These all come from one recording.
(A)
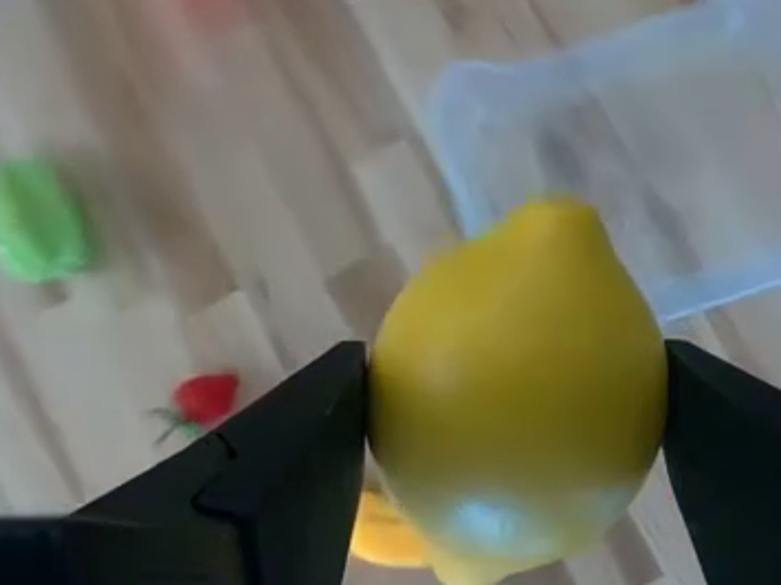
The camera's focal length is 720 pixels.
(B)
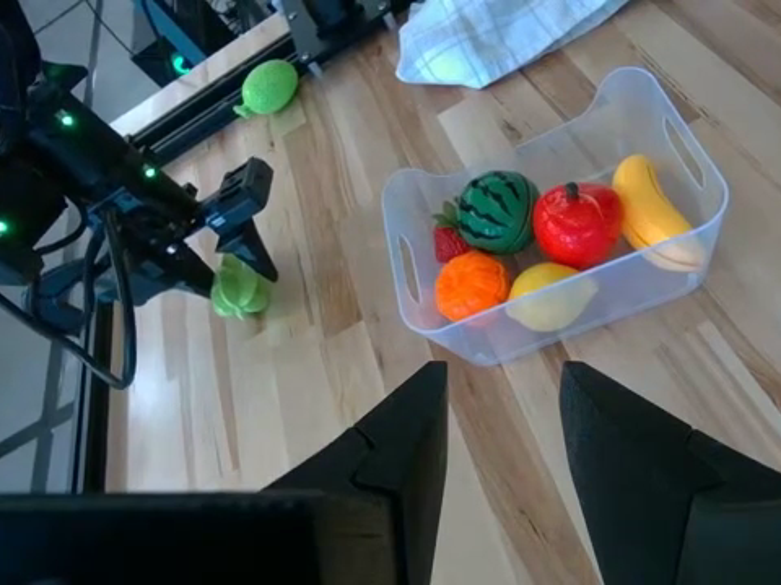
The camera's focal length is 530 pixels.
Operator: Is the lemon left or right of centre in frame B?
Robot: right
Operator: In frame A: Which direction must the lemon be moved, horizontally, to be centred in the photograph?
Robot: left
